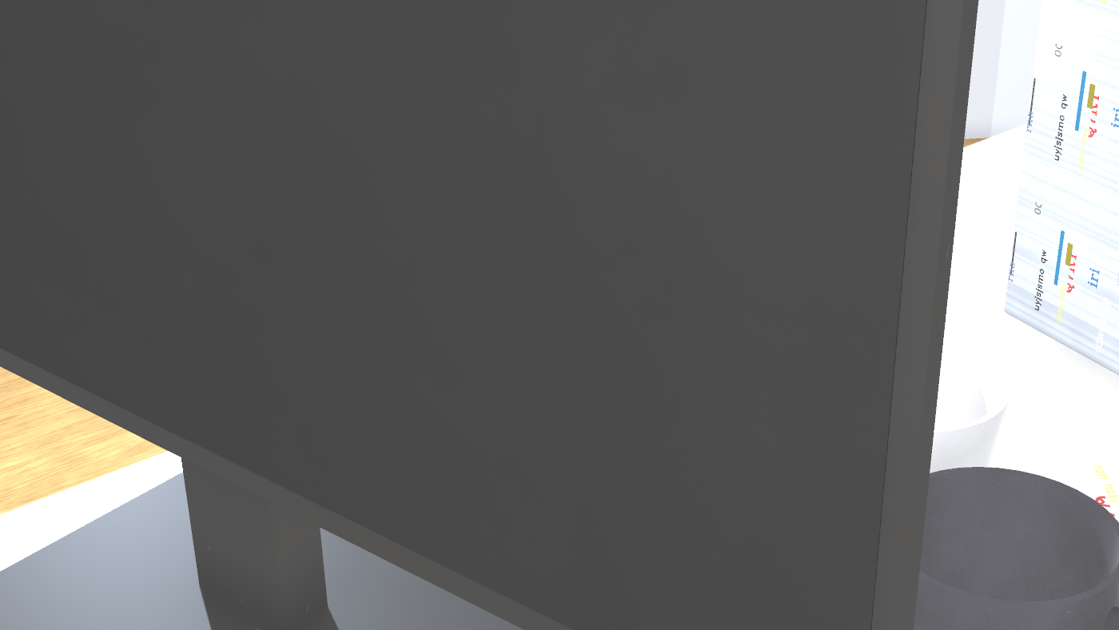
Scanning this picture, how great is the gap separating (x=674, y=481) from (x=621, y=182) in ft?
0.308

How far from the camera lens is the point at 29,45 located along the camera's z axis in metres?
0.623

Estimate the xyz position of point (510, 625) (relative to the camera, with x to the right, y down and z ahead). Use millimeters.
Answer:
(-21, 131, 687)

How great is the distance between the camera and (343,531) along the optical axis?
610mm

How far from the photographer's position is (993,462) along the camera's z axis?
0.813 meters

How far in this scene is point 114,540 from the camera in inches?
29.44

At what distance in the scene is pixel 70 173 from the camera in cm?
63.8

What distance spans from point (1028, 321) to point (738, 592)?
512 millimetres

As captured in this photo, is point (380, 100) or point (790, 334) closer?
point (790, 334)

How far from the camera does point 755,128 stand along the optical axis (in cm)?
42.0

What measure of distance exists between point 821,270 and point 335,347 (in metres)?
0.209

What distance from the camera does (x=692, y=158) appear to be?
1.433 feet

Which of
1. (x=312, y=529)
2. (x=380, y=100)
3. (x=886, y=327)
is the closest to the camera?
(x=886, y=327)

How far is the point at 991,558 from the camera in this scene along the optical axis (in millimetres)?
659

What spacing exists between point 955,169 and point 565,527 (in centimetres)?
19.3

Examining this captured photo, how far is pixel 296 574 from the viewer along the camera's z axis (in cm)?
67.8

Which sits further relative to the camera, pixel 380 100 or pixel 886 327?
pixel 380 100

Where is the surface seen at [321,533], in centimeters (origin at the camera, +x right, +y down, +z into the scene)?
(-11.0, 10.1, 75.0)

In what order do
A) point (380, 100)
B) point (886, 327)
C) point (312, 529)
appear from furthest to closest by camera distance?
point (312, 529)
point (380, 100)
point (886, 327)

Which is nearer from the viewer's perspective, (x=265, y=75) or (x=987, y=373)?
(x=265, y=75)

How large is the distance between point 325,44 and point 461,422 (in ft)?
0.430

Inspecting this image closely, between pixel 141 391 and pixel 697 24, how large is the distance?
1.111ft

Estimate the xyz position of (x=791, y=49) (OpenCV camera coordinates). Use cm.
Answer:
(5.8, -6.6, 40.4)
